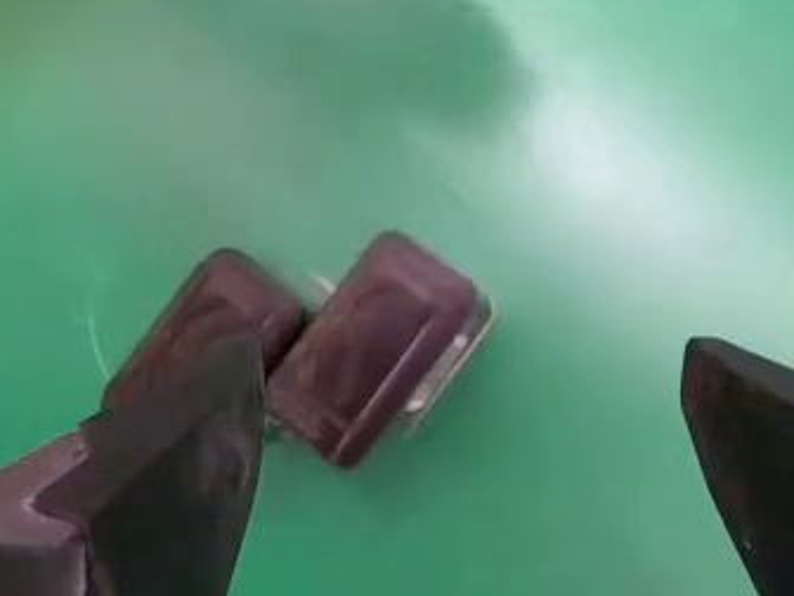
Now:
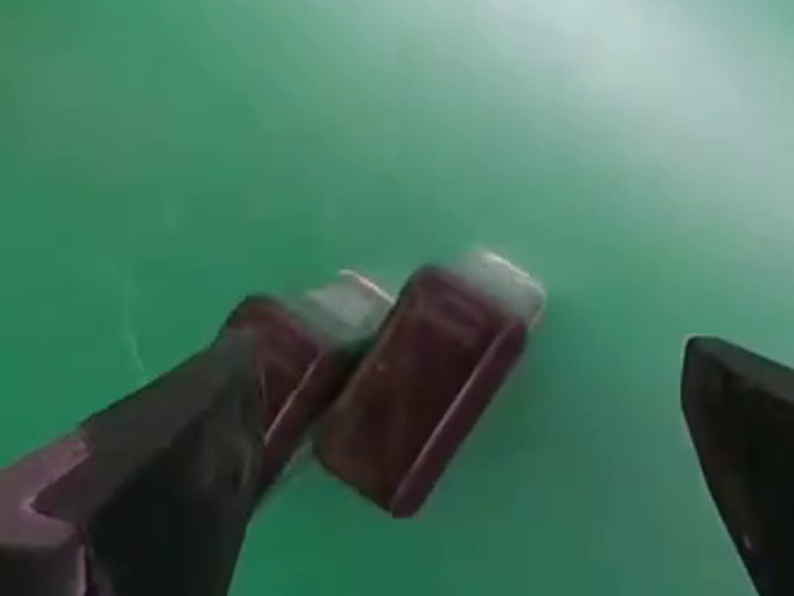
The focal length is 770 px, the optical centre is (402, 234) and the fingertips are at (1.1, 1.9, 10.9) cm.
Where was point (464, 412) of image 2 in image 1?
[413, 369]
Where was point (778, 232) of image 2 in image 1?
[712, 258]
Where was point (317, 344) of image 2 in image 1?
[278, 296]
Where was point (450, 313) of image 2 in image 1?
[406, 273]
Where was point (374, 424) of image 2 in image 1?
[325, 375]
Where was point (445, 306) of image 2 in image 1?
[401, 267]
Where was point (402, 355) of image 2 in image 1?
[357, 312]
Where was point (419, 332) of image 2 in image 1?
[375, 290]
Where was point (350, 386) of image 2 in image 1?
[306, 337]
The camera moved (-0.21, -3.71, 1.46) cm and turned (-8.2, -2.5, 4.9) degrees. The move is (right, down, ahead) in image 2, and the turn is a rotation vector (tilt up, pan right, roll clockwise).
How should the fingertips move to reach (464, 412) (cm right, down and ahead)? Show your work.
Same point in image 1: (413, 369)
Lens distortion: small
Corrected for the turn = (413, 369) rotated by (8.2, 2.5, -4.9) degrees = (453, 255)
Shift in y = 255 - 412 = -157 px
Pixels from centre = 255 - 234 = 21 px
Depth = (focal length * move down - pixels from centre * move ahead) / shift = (770 * (-3.71) - 21 * 1.46) / (-157) = (-2856.7 - 30.66) / (-157) = -2887.36 / (-157) = 18.4 cm
Right of the camera = (x - centre x) * depth / focal length = (464 - 402) * 18.4 / 770 = 1.5 cm
Down from the camera = (y - centre y) * depth / focal length = (412 - 234) * 18.4 / 770 = 4.3 cm
From the fingertips = (right, down, depth) - fingertips = (1.5, 4.3, 18.4) - (1.1, 1.9, 10.9) = (0.4, 2.4, 7.5) cm
If I closed now, would that point be between the fingertips? no
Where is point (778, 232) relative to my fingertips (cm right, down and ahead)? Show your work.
Same point in image 1: (712, 258)
Lens distortion: small
Corrected for the turn = (712, 258) rotated by (8.2, 2.5, -4.9) degrees = (751, 118)
Shift in y = 118 - 232 = -114 px
Pixels from centre = 118 - 234 = -116 px
Depth = (focal length * move down - pixels from centre * move ahead) / shift = (770 * (-3.71) - (-116) * 1.46) / (-114) = (-2856.7 - (-169.36)) / (-114) = -2687.34 / (-114) = 23.6 cm
Right of the camera = (x - centre x) * depth / focal length = (778 - 402) * 23.6 / 770 = 11.5 cm
Down from the camera = (y - centre y) * depth / focal length = (232 - 234) * 23.6 / 770 = -0.1 cm
From the fingertips = (right, down, depth) - fingertips = (11.5, -0.1, 23.6) - (1.1, 1.9, 10.9) = (10.4, -2.0, 12.7) cm
If I closed now, would that point be between the fingertips? no
